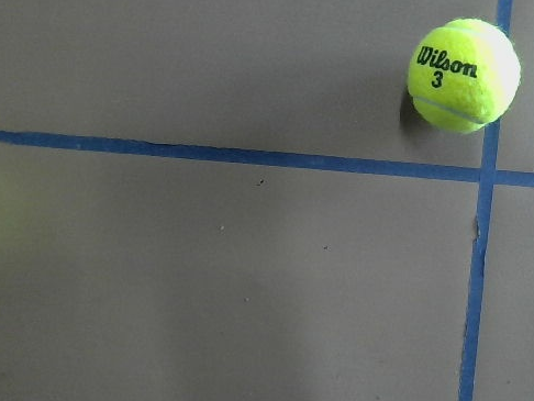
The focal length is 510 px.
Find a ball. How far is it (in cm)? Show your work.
Pixel: (463, 76)
Edge pixels: (412, 98), (516, 53)
Size in pixels = sqrt((516 - 412)^2 + (98 - 53)^2) = 113 px
Actual size: about 6.5 cm
Depth = focal length * actual size / size in pixels = 510 * 6.5 / 113 = 29.3 cm
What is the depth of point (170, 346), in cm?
36.3
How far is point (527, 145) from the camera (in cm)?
35.8
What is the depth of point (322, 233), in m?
0.360
